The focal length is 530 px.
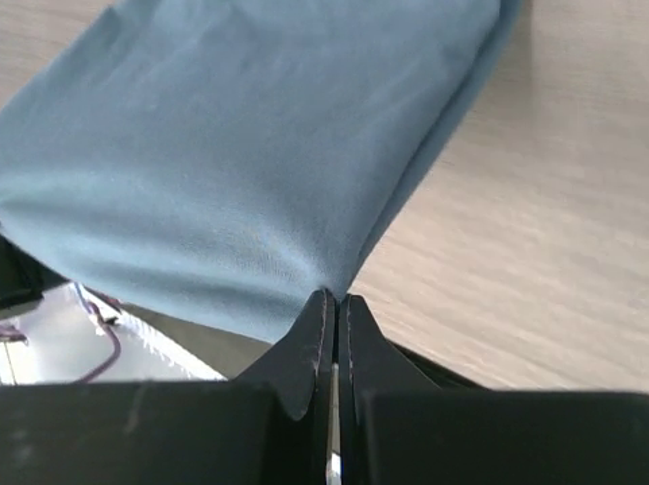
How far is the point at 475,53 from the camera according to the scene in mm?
215

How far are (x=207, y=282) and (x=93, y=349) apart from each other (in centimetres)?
54.9

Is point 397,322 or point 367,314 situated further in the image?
point 397,322

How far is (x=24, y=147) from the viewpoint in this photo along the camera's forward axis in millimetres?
257

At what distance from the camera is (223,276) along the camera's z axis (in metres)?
0.179

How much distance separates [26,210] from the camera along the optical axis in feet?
0.823

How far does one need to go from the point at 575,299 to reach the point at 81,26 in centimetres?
43.5

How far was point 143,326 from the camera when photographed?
557mm

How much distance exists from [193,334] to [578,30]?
0.404 metres

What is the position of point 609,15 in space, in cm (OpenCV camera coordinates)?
(11.6, -9.3, 20.6)

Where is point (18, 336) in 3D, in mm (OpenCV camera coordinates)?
(-457, 140, 807)

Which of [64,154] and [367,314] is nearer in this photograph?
[367,314]

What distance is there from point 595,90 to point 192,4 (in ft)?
0.701

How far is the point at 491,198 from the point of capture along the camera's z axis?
26.7 cm

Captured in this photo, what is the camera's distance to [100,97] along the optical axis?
28.1 cm

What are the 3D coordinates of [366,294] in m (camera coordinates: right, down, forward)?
(0.028, 0.034, 0.346)

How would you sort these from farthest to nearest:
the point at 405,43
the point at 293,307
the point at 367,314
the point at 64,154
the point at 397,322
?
1. the point at 397,322
2. the point at 64,154
3. the point at 405,43
4. the point at 293,307
5. the point at 367,314

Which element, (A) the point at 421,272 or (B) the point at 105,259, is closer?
(B) the point at 105,259

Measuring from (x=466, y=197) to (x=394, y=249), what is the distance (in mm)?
60

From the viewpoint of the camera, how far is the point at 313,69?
0.241 meters

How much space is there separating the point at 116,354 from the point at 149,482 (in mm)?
639

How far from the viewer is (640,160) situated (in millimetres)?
218

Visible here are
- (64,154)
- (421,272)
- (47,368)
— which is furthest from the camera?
(47,368)
